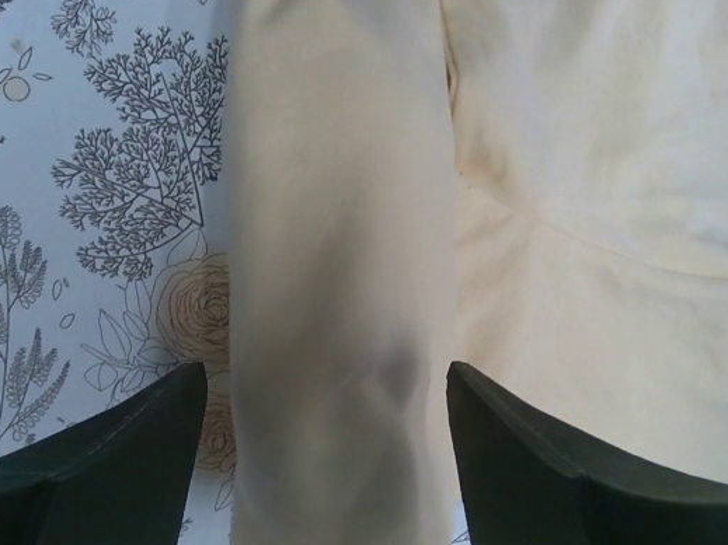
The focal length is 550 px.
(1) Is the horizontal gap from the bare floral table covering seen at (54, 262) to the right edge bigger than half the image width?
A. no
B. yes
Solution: B
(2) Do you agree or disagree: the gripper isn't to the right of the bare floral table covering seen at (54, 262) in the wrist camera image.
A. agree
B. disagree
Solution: B
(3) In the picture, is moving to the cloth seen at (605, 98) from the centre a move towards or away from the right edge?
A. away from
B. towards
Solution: B
